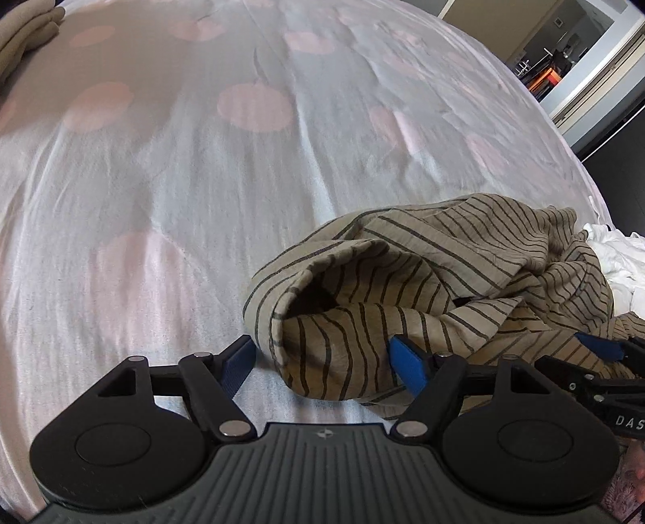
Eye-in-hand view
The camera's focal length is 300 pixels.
Input: What's the range from the camera to the point at (220, 62)? Tell me briefly.
Output: The camera is 0.247 m from the point at (220, 62).
Input: What's the distance from my viewpoint to the point at (498, 239)? Tell me briefly.
Output: About 0.232 m from the camera.
Input: is the point at (372, 16) further away than 0.3 m from cam
Reply YES or NO.
Output: YES
Input: How far away from the viewer does the point at (387, 325) sit? Tell me briefly.
Output: 0.151 m, roughly.
